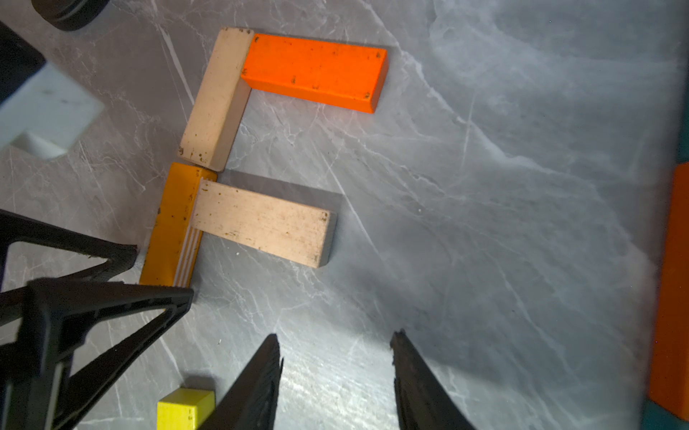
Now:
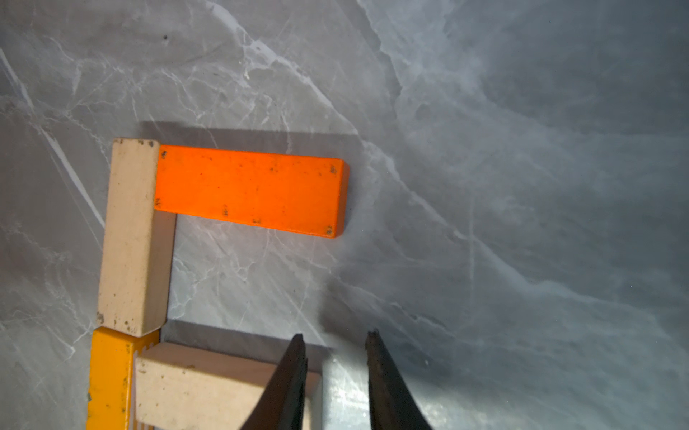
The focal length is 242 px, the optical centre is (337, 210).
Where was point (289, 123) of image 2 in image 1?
[349, 35]
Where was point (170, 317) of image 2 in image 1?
[227, 167]
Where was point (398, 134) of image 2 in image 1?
[428, 47]
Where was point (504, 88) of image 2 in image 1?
[510, 21]
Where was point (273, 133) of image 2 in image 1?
[336, 41]
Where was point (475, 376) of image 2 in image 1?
[455, 222]
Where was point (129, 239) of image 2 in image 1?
[216, 96]
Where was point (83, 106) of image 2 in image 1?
[196, 13]
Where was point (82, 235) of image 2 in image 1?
[172, 104]
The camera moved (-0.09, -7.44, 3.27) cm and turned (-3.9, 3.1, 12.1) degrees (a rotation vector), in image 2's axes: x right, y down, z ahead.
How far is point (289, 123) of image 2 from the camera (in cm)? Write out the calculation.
In image 1: (349, 35)
Lens distortion: small, but non-square pixels can throw off triangulation
Estimated depth ≈ 11.2 cm
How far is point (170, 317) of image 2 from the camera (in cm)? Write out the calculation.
In image 1: (227, 167)
Lens distortion: small
Corrected for the turn = (227, 167) rotated by (3.9, -3.1, -12.1) degrees = (201, 175)
Disparity in y = 175 - 317 = -142 px
Pixels from centre = 175 - 210 = -35 px
Depth = (focal length × move down - pixels from centre × move ahead) / disparity = (242 × (-7.44) - (-35) × 3.27) / (-142) = (-1800.48 - (-114.45)) / (-142) = -1686.03 / (-142) = 11.9 cm
